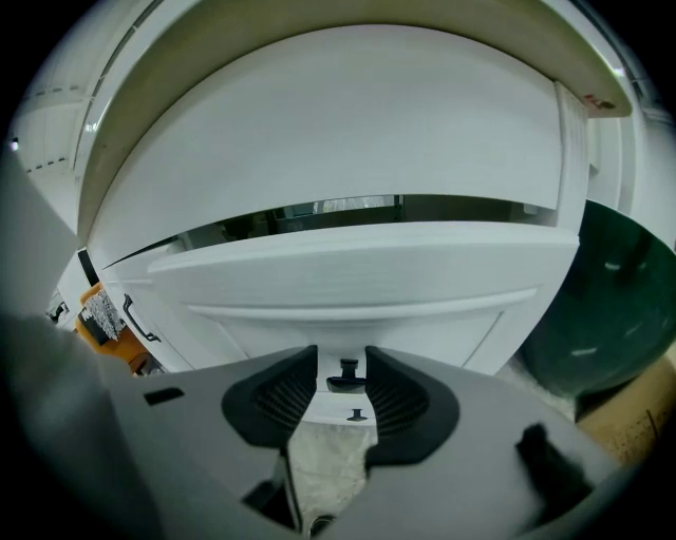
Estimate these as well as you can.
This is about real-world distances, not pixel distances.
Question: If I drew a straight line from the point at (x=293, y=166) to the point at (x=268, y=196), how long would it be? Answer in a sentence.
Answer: That's roughly 0.8 inches.

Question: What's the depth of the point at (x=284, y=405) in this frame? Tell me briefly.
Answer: About 2.9 inches from the camera.

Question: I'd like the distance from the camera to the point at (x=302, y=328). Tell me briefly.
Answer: Looks like 4.0 inches.

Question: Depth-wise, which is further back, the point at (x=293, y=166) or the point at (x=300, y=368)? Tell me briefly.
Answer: Probably the point at (x=300, y=368).

